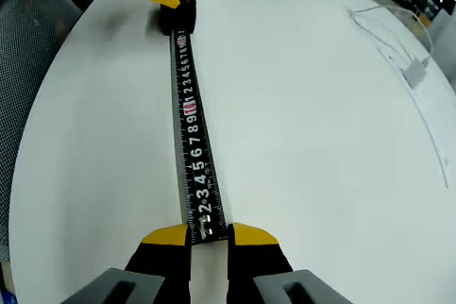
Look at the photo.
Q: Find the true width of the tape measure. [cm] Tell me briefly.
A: The tape measure: about 2.6 centimeters.
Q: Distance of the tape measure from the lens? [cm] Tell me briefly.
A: Estimated at 12.8 centimeters.
